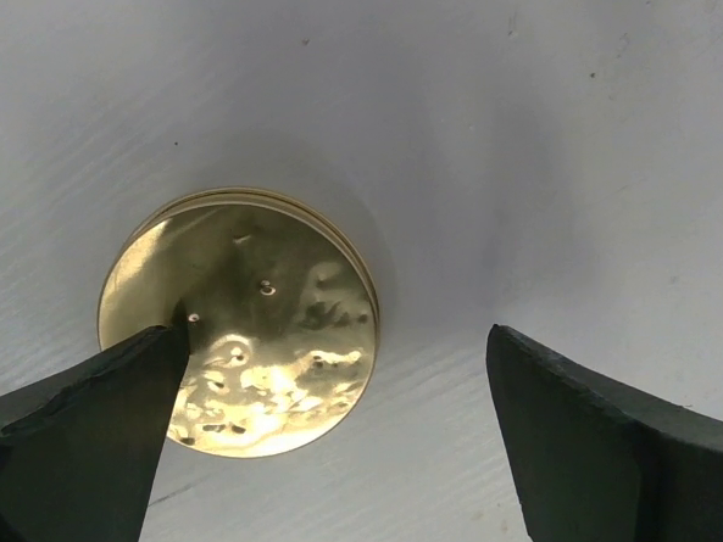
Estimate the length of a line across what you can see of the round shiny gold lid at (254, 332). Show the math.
Actual size ~ 8.3 cm
Endpoints: (162, 210), (328, 430)
Size in the image = sqrt((328 - 162)**2 + (430 - 210)**2) = 276 px
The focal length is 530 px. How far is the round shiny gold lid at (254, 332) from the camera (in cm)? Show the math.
Depth = focal length * actual size / size in the image = 530 * 8.3 / 276 = 15.9 cm
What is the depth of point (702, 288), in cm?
16.5
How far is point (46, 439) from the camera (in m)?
0.08
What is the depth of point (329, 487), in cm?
18.7
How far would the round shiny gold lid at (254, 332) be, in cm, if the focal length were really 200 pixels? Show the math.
Depth = focal length * actual size / size in the image = 200 * 8.3 / 276 = 6.0 cm
